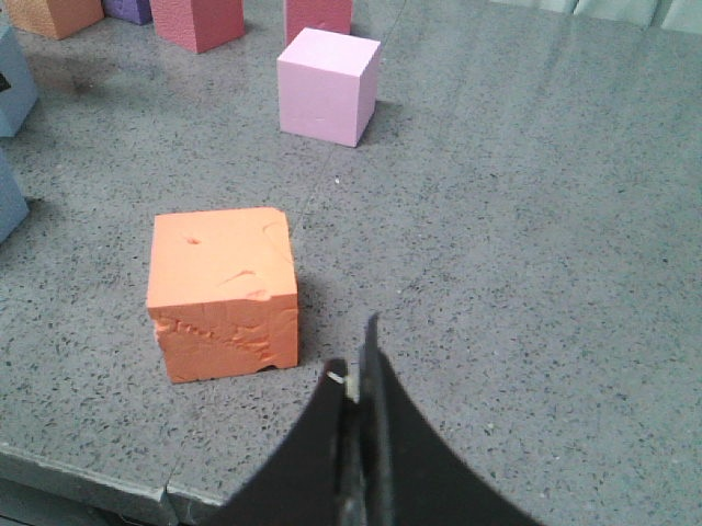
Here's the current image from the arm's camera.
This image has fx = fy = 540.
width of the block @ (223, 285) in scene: 6.2 centimeters
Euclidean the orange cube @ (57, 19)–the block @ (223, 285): 41.7 centimeters
